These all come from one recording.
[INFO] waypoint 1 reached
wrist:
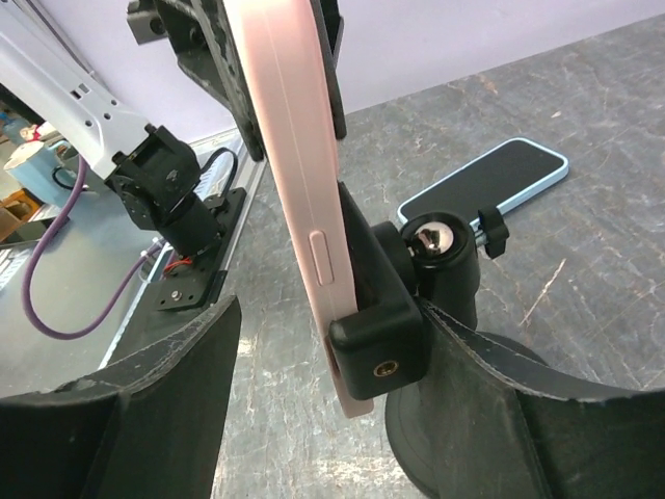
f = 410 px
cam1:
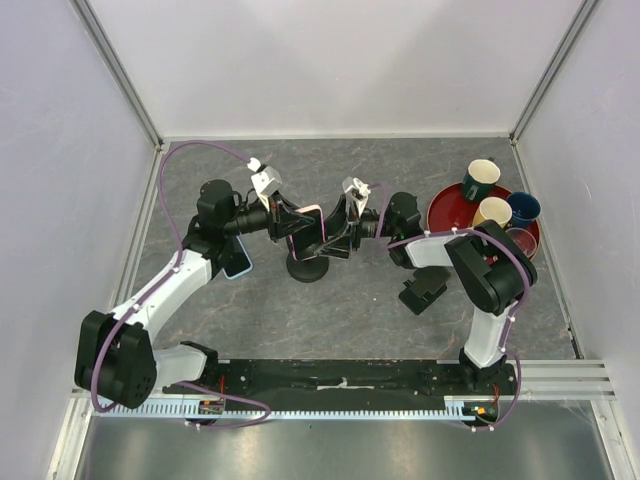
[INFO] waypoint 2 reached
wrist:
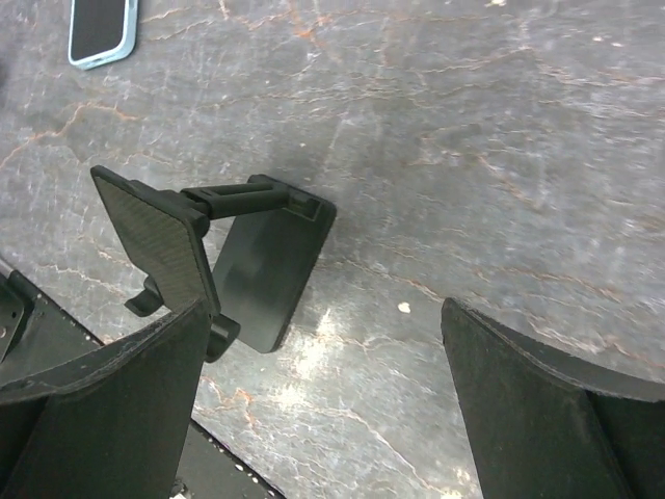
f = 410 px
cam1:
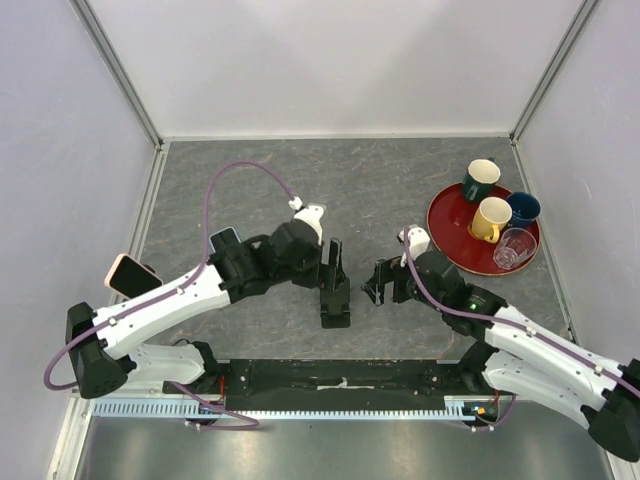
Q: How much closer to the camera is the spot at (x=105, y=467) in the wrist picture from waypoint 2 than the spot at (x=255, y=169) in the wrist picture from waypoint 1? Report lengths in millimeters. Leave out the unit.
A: 524
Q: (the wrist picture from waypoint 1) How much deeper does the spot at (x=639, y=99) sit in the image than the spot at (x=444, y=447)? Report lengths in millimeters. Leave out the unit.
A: 291
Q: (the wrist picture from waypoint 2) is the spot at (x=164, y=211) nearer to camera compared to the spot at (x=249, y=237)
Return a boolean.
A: True
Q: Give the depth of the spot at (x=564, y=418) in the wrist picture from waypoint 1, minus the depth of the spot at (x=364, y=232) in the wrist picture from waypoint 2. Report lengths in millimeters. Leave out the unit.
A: -218
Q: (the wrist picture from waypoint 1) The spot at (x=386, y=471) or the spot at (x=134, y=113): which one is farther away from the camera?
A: spot at (x=134, y=113)
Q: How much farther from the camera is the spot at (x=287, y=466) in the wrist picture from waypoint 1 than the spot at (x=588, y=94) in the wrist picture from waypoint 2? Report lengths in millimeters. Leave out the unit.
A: 57
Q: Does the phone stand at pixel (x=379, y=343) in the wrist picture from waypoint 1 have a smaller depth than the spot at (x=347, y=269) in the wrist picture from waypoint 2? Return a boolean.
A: True
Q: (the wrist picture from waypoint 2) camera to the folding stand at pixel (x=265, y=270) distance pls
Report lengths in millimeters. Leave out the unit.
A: 285
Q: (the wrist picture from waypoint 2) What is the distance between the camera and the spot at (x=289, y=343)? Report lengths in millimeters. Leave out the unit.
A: 281
